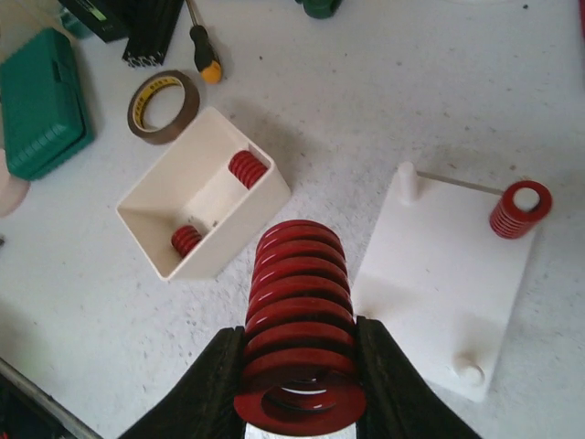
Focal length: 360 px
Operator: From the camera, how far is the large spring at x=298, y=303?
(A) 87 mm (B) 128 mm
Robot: (A)
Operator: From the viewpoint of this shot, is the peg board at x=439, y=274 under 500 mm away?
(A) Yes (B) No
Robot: (A)
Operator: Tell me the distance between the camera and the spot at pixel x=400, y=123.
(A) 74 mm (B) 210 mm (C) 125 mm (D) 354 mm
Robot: (D)
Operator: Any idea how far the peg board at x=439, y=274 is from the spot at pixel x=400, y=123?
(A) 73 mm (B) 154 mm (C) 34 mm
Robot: (B)
